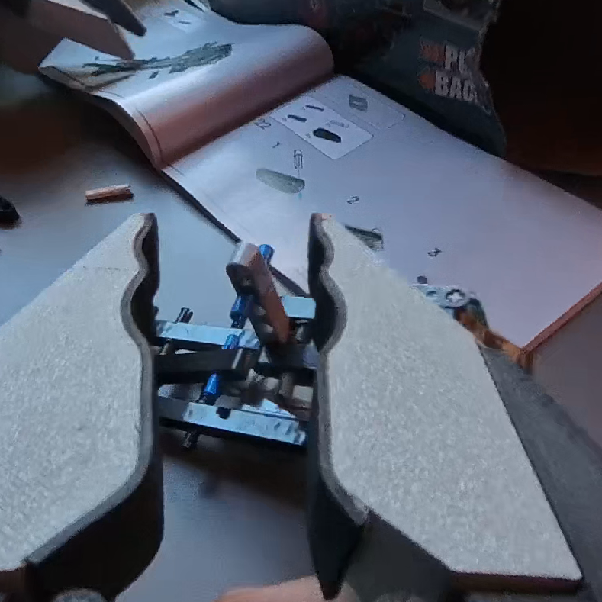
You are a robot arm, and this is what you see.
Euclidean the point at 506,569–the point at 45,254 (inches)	10
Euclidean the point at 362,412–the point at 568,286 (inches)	8
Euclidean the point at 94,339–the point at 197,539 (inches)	5
